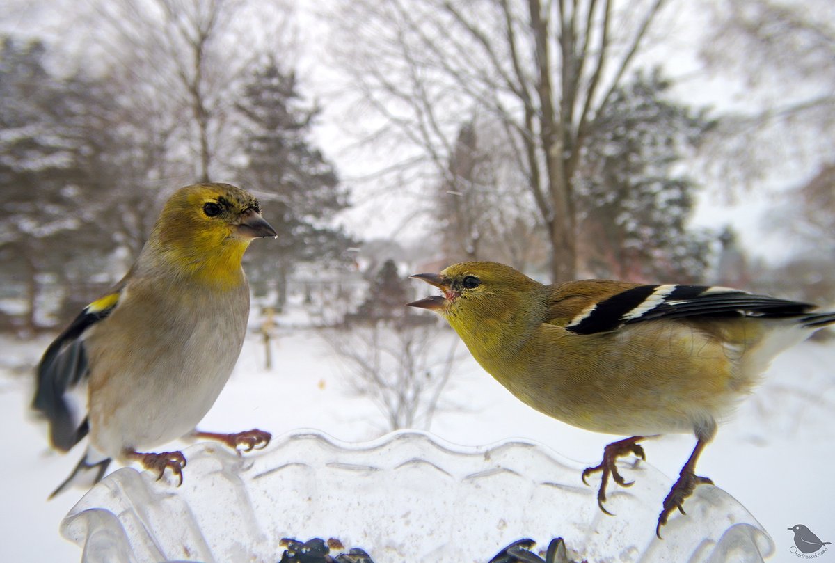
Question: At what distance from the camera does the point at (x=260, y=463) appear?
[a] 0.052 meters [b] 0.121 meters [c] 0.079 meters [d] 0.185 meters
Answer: [d]

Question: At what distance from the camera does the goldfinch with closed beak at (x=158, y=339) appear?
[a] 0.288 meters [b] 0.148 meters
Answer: [b]

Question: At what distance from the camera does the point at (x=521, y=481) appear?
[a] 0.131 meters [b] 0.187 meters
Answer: [b]

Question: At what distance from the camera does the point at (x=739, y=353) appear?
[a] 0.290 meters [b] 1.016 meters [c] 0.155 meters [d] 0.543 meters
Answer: [c]

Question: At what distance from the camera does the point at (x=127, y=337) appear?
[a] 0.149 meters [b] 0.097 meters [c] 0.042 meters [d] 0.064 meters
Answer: [a]

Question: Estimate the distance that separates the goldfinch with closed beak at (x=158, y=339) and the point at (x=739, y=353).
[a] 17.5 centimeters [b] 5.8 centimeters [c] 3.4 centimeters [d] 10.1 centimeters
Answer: [a]

